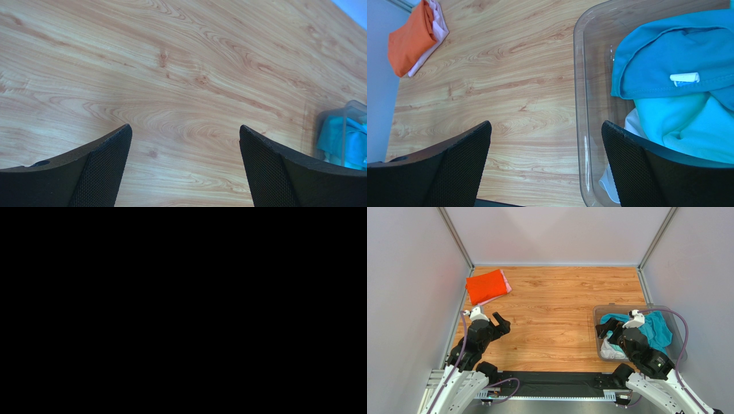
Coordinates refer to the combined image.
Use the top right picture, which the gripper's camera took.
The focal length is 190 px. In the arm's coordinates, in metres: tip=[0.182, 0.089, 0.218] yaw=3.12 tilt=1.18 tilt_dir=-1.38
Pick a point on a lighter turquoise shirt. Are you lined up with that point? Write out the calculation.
Lighter turquoise shirt: at (685, 129)
Spot straight below the gripper: (590, 135)
Offset right in the picture ≈ 0.114 m
Offset up in the picture ≈ 0.001 m
Picture right, in the arm's axes = (cos(yaw), sin(yaw)) = (cos(3.12), sin(3.12)) = (-1.000, 0.022)
Picture up, in the arm's axes = (-sin(yaw), cos(yaw)) = (-0.022, -1.000)
Move = offset right × picture right + offset up × picture up = 0.114 × (-1.000, 0.022) + 0.001 × (-0.022, -1.000) = (-0.114, 0.002) m
New position = tip + move = (0.182, 0.089) + (-0.114, 0.002) = (0.068, 0.091) m
Distance to move = √((-0.114)² + 0.002²) = 0.114 m
Lined up (within 0.02 m)? 0.114 ≥ 0.02, so no
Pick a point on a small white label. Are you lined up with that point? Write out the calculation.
Small white label: at (684, 77)
Spot straight below the gripper: (590, 135)
Offset right in the picture ≈ 0.120 m
Offset up in the picture ≈ 0.062 m
Picture right, in the arm's axes = (cos(yaw), sin(yaw)) = (cos(3.12), sin(3.12)) = (-1.000, 0.022)
Picture up, in the arm's axes = (-sin(yaw), cos(yaw)) = (-0.022, -1.000)
Move = offset right × picture right + offset up × picture up = 0.120 × (-1.000, 0.022) + 0.062 × (-0.022, -1.000) = (-0.121, -0.059) m
New position = tip + move = (0.182, 0.089) + (-0.121, -0.059) = (0.061, 0.030) m
Distance to move = √((-0.121)² + (-0.059)²) = 0.135 m
Lined up (within 0.02 m)? 0.135 ≥ 0.02, so no
